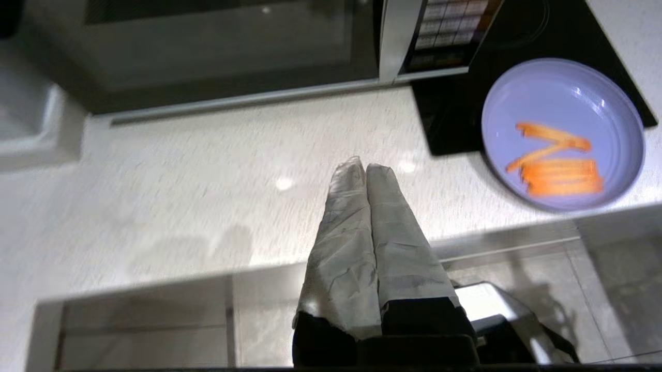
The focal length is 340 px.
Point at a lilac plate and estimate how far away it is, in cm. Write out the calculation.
Position in the image: (550, 92)
Endpoints: (482, 134), (642, 134)
Size in the image = 642 − 482 = 160 px
Physical size ≈ 18.8 cm
Distance = focal length × physical size / size in the image = 340 × 18.8 / 160 = 40.0 cm
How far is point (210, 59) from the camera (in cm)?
34.7
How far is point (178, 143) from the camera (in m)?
0.447
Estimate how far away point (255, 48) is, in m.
0.343
